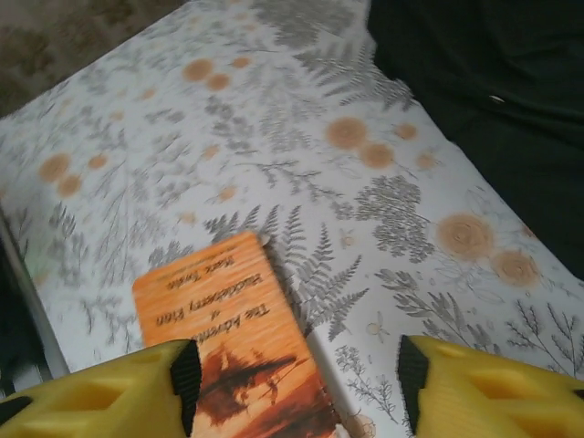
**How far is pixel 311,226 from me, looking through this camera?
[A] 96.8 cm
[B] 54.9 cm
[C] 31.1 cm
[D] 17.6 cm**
C

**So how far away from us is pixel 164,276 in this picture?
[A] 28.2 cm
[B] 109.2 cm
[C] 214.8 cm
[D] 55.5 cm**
A

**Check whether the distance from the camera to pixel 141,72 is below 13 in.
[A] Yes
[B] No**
B

